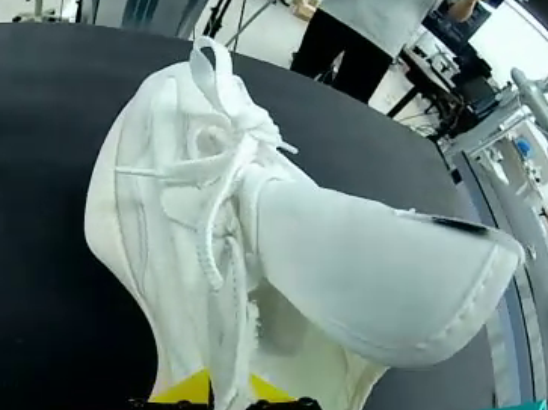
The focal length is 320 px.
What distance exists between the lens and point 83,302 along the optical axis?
20.2 cm

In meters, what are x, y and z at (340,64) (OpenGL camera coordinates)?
(0.303, 0.616, -1.277)

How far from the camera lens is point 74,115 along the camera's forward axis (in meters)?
0.288

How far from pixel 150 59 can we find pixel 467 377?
701 mm

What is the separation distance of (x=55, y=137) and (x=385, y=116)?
678 millimetres

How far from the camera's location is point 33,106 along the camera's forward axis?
0.267m

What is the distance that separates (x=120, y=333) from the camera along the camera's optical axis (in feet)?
0.670

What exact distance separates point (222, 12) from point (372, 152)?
3.557ft

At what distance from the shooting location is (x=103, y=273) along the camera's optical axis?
0.222 m

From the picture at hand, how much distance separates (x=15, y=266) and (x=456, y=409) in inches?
23.13

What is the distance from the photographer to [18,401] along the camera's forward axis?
135mm

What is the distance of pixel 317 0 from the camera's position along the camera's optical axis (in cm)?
351.9

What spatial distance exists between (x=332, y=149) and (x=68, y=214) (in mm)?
385

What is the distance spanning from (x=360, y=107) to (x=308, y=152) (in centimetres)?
28.4

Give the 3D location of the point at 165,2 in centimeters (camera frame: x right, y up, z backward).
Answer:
(-23.6, 50.5, -62.9)

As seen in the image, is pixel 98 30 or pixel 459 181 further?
pixel 459 181

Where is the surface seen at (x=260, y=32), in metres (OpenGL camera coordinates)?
(-0.065, 1.525, -2.515)

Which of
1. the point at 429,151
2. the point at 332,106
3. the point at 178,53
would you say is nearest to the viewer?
the point at 178,53

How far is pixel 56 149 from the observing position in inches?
10.06

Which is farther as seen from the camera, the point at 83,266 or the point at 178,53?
the point at 178,53

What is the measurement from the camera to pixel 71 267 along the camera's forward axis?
0.210 metres

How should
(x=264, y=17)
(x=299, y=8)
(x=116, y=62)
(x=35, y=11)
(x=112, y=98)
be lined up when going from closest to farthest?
(x=112, y=98)
(x=116, y=62)
(x=35, y=11)
(x=264, y=17)
(x=299, y=8)
